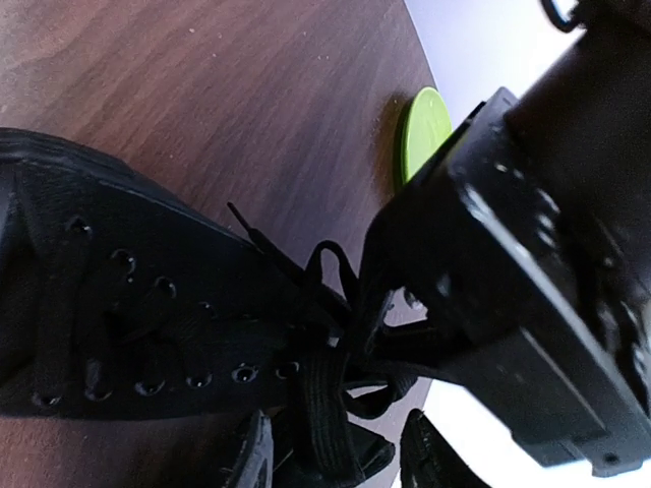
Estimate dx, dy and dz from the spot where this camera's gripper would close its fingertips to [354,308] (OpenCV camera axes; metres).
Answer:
(0.006, -0.035, 0.010)

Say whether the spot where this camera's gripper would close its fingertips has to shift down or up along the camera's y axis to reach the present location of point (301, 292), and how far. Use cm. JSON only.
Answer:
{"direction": "up", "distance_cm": 3.5}

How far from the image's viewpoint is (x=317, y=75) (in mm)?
207

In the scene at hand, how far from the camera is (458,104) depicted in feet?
1.516

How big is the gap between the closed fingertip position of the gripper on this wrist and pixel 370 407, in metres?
0.047

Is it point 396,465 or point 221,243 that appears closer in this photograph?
point 221,243

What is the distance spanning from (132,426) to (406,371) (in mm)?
126

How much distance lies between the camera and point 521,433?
0.167ft

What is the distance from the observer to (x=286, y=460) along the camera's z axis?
0.180 m

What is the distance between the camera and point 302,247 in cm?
21.7

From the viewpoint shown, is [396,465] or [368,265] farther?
[396,465]

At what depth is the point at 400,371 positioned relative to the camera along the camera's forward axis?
114 mm

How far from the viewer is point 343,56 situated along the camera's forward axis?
22.6 centimetres

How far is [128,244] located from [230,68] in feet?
0.358

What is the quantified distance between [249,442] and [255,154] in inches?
5.56

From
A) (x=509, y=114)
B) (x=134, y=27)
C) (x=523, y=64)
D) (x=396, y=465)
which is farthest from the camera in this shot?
(x=396, y=465)

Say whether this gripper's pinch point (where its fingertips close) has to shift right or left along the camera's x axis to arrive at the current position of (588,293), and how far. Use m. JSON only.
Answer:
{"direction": "right", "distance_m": 0.039}

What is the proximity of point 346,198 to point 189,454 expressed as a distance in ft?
0.648

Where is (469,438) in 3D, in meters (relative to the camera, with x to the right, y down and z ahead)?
(0.232, 0.329, 0.479)

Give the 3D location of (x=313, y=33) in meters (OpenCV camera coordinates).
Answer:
(-0.011, -0.137, 0.198)

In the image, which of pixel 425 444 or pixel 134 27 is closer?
pixel 425 444

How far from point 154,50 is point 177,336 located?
0.380 ft

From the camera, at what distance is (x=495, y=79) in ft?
1.299

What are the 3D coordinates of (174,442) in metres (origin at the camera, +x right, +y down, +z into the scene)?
(-0.081, 0.105, 0.146)

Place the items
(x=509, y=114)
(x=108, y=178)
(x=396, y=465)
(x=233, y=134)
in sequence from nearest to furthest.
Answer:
(x=509, y=114) < (x=108, y=178) < (x=233, y=134) < (x=396, y=465)

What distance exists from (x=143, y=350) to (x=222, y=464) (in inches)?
1.67

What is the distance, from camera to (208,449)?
16.4 centimetres
